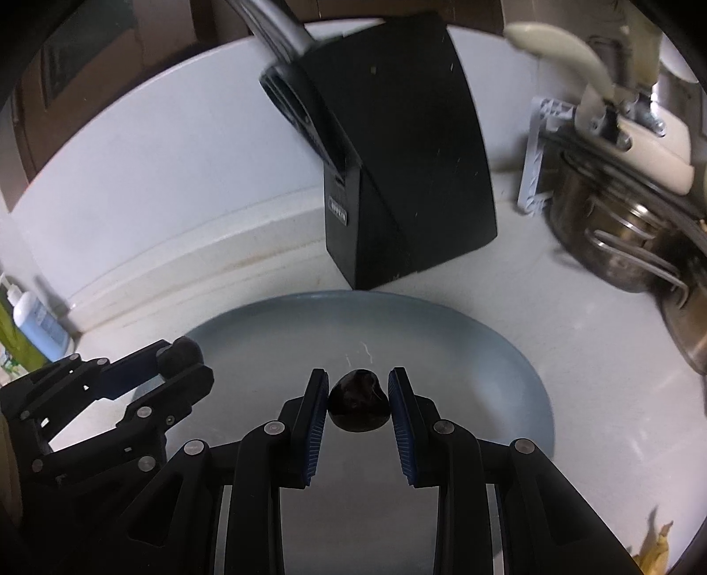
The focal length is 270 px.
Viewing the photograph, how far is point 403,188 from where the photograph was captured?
18.3cm

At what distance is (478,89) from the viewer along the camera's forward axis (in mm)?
227

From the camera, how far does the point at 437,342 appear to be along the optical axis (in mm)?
189

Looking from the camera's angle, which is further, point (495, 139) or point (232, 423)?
point (495, 139)

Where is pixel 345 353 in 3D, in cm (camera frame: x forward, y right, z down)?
(20.0, -0.9, 3.7)

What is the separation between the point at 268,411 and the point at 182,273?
0.714 feet

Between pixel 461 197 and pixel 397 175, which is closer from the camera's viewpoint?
pixel 397 175

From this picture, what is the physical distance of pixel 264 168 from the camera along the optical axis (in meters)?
0.247

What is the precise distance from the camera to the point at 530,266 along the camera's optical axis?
0.809ft

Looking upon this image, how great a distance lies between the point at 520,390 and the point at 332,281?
0.190 meters

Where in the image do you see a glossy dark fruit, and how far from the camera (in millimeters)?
[359,406], 105 millimeters

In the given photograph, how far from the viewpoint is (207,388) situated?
4.79 inches

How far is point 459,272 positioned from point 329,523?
23.6 cm

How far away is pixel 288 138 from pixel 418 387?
0.254 meters

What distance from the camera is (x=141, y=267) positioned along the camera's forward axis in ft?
0.860

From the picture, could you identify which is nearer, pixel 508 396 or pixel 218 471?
pixel 218 471

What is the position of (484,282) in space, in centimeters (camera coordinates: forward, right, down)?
(24.0, 12.2, -2.1)

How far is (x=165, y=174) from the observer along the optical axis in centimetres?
20.9
